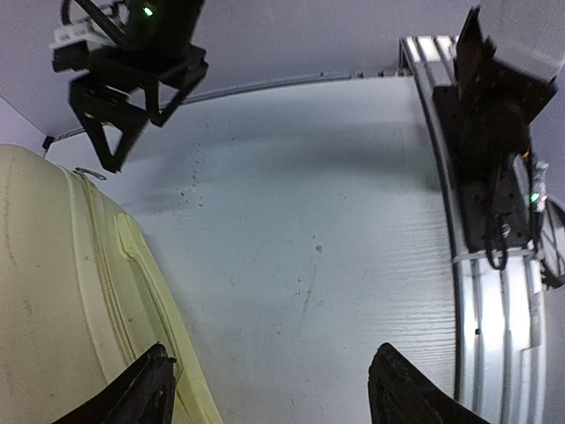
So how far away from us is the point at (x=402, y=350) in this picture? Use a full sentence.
Measured from the camera, the point at (x=402, y=350) is 23.3cm away.
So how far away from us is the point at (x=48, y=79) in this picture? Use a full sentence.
Measured from the camera, the point at (x=48, y=79) is 40.4cm away.
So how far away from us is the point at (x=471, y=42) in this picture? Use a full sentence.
Measured from the camera, the point at (x=471, y=42) is 15.5cm away.
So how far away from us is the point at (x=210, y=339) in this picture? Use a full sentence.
Measured from the camera, the point at (x=210, y=339) is 28.3cm away.
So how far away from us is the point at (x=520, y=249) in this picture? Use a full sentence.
Measured from the camera, the point at (x=520, y=249) is 22.0cm away.
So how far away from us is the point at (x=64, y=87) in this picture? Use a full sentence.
Measured from the camera, the point at (x=64, y=87) is 42.5cm away.
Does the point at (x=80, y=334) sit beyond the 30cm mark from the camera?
No
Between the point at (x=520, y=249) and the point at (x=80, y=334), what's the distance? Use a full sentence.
The point at (x=80, y=334) lies at a distance from the point at (x=520, y=249) of about 37.0cm.
